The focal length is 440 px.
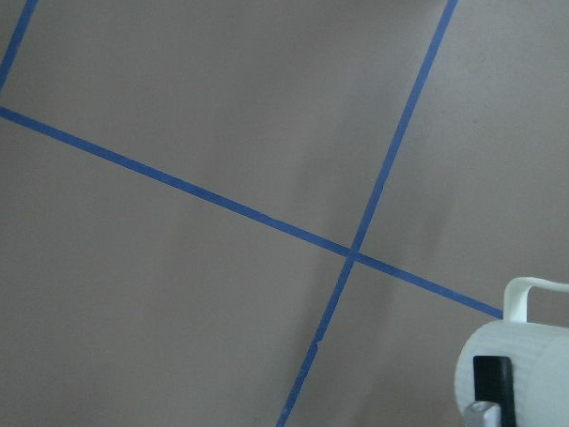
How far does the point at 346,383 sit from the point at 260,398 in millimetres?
94

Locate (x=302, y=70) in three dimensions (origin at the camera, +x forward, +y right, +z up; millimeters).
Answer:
(460, 19, 150)

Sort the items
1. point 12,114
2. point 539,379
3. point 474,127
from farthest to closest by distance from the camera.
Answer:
point 474,127 > point 12,114 > point 539,379

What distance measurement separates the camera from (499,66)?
47.7 cm

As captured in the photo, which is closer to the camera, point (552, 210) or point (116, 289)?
point (116, 289)

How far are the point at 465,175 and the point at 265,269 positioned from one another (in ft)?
0.793

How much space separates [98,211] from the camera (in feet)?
1.469

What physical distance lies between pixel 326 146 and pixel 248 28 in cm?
14.6

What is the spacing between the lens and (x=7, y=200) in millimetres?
440

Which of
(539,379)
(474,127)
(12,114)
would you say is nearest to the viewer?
(539,379)

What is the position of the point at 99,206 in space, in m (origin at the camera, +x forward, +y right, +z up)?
(0.448, -0.189, 0.007)

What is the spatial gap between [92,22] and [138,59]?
58 millimetres

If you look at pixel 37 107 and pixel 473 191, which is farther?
pixel 473 191

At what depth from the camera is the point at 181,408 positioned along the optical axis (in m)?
0.462

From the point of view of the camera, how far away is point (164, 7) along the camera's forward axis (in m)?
0.446

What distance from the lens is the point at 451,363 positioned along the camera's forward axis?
1.590 feet

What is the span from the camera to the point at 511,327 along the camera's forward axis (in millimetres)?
229

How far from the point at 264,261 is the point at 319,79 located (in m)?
0.201

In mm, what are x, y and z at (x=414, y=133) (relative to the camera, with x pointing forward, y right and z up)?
(472, 141, 86)

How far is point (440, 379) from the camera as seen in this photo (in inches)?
19.07

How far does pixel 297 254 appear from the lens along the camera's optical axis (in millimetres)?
466

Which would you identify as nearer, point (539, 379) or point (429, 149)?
point (539, 379)

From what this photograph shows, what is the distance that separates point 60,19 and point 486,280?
526mm
